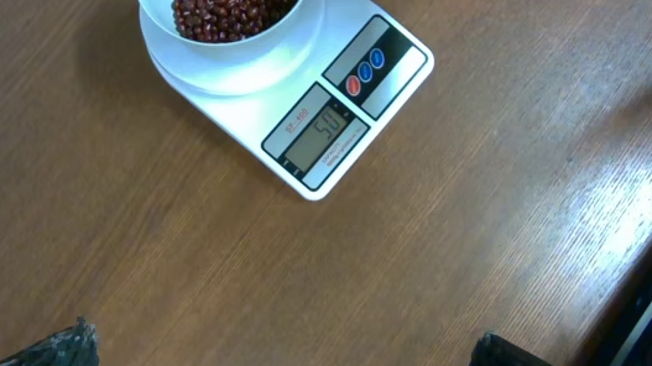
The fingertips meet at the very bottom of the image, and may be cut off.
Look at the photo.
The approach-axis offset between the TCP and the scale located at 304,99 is 246 millimetres.
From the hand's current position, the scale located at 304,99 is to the right.
